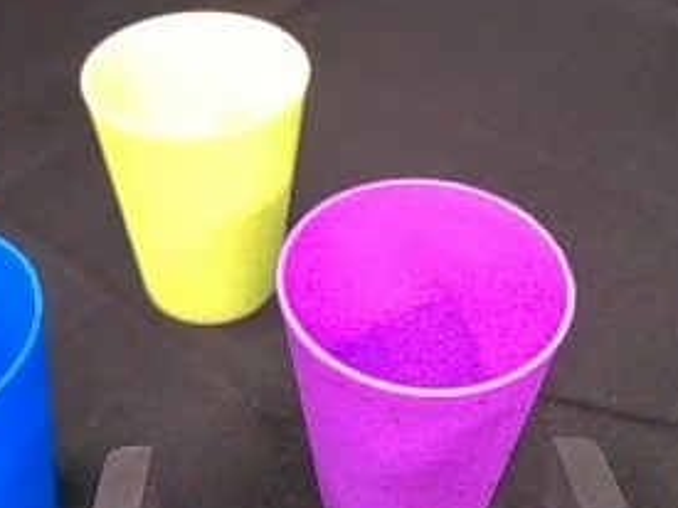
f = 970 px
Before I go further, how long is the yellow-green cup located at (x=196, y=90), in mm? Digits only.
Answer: 93
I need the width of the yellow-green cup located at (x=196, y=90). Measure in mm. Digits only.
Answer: 54
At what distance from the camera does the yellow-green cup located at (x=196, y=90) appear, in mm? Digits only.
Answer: 307
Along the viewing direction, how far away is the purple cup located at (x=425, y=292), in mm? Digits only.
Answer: 252
